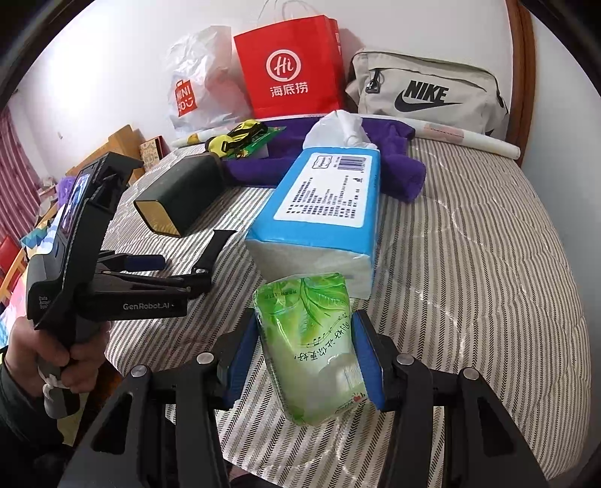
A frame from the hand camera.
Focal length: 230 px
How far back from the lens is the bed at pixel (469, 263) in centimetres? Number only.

18.3

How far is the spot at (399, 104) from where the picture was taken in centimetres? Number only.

37.1

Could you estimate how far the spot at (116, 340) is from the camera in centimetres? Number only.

18.1

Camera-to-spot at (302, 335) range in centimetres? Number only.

10.9

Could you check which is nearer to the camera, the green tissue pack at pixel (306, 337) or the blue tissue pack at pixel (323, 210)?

green tissue pack

